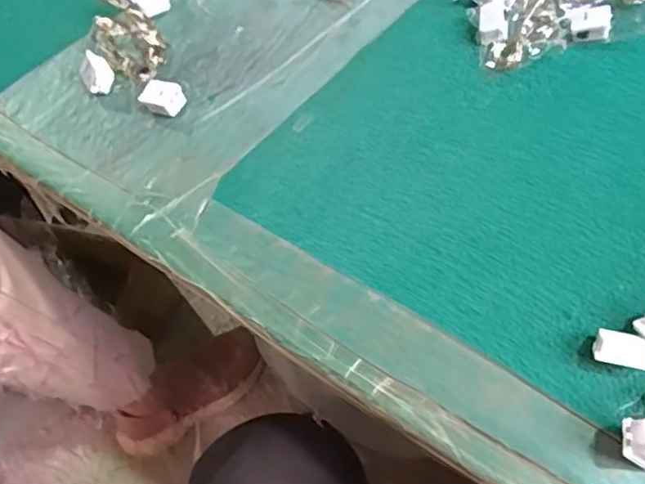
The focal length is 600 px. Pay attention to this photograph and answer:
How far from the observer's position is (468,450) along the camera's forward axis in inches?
11.56

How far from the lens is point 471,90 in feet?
1.42

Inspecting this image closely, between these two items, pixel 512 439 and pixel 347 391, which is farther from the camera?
pixel 347 391

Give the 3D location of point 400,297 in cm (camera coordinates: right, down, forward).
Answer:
(4.6, 3.3, 35.1)

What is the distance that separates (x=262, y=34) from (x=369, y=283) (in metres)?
0.24

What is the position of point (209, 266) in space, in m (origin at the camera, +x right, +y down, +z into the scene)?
(-0.069, 0.017, 0.389)

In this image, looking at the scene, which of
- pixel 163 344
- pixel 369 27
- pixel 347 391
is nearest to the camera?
pixel 347 391

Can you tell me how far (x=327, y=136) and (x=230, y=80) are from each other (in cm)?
9.9

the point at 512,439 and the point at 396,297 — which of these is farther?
the point at 396,297

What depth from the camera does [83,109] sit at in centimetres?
49.0

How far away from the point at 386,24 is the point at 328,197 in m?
0.17

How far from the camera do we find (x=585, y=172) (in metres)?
0.38

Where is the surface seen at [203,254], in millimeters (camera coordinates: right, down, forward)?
(-73, 10, 395)

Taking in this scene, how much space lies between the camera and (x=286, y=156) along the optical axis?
428 millimetres

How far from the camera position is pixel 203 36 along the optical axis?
509mm

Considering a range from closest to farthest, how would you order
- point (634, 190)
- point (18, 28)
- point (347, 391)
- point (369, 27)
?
1. point (347, 391)
2. point (634, 190)
3. point (369, 27)
4. point (18, 28)

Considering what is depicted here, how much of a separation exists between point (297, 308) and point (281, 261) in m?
0.04

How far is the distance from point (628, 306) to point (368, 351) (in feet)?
0.49

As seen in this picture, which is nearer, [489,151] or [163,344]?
[489,151]

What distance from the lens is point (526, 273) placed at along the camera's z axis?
1.133 feet

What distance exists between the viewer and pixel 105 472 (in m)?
0.92

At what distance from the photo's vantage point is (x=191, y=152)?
44.5 cm

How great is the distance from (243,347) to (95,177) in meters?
0.55
